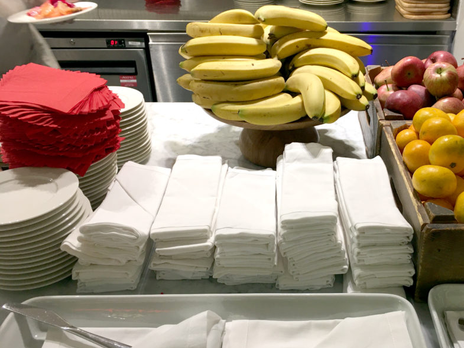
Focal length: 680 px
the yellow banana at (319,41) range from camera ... 1.40 m.
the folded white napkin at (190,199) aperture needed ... 0.09 m.
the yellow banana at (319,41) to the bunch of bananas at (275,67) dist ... 0.16 m.
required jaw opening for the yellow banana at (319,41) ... 0.03 m.
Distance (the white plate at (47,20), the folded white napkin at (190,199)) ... 1.02 m.
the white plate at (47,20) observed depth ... 1.85 m.
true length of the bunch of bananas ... 0.38 m.
